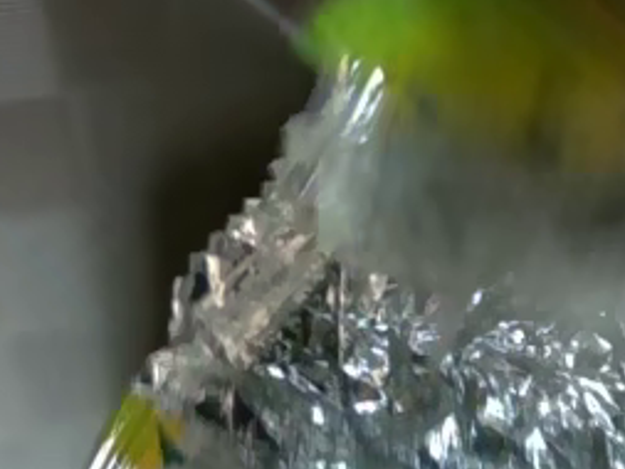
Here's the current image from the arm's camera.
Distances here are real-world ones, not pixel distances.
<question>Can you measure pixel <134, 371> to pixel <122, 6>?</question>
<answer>around 1.6 inches</answer>
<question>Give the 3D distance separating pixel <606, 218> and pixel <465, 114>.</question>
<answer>around 0.8 inches</answer>
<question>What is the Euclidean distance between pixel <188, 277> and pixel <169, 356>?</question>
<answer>around 0.4 inches</answer>
